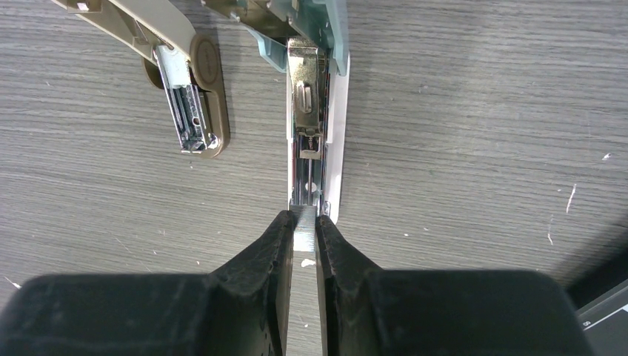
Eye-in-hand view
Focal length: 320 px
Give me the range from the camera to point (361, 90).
Around 0.159 metres.
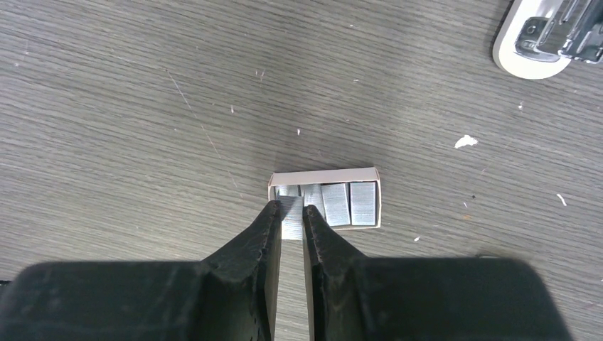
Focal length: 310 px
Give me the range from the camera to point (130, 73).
Around 0.148 metres.
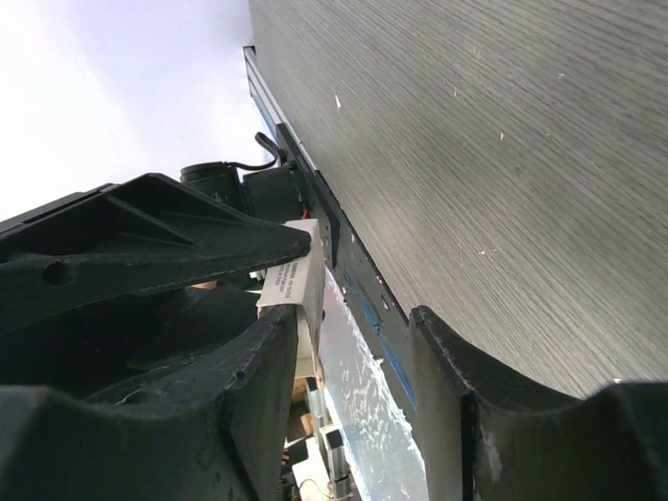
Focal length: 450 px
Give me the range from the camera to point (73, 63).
Around 0.626 metres.
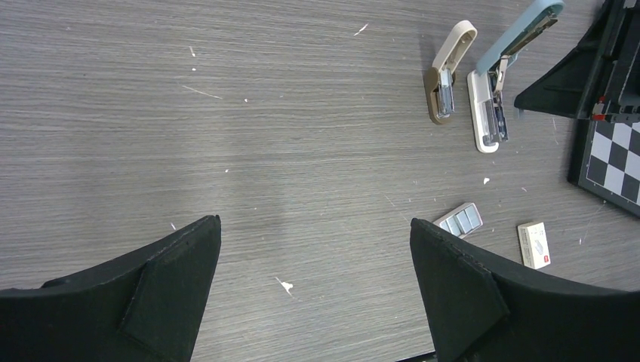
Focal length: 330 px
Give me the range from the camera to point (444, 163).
Around 0.393 metres.
